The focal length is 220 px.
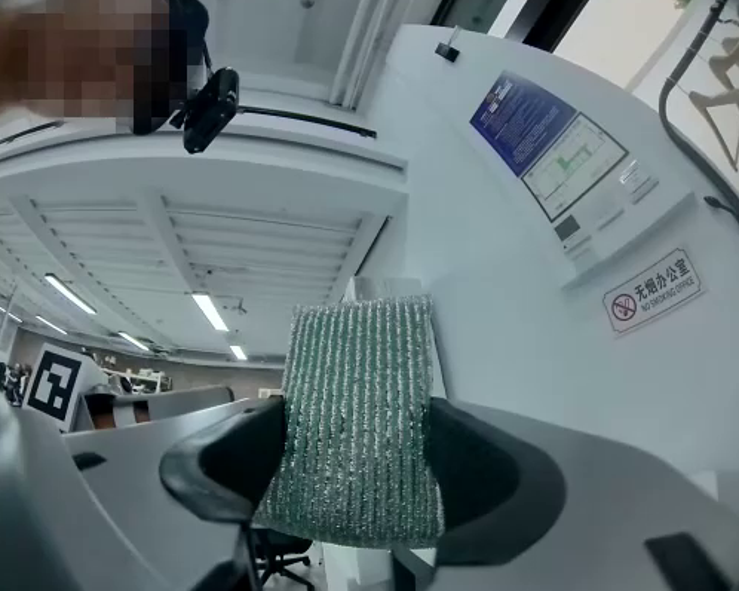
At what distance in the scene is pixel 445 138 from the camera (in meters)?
1.052

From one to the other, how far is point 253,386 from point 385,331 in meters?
5.792

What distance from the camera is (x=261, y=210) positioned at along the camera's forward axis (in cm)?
167.2

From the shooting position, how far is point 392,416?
0.091 metres

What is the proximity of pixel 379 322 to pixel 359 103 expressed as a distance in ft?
12.015

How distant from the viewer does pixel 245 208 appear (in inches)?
64.13

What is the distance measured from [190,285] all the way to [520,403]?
3022 mm

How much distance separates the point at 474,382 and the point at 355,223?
1607mm

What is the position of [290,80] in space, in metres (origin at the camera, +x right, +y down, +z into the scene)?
(-1.037, -2.921, 2.201)

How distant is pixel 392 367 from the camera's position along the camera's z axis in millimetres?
100

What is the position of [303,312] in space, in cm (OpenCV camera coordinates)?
(-3.5, 0.9, 11.7)

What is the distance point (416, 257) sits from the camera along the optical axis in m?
1.319

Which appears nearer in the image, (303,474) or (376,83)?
(303,474)

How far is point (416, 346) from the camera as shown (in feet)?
0.338

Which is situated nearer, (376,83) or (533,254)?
(533,254)

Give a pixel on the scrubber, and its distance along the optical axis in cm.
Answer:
(362, 419), 9.2 cm

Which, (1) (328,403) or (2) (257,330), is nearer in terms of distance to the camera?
(1) (328,403)

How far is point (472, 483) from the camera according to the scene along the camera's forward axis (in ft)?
0.185
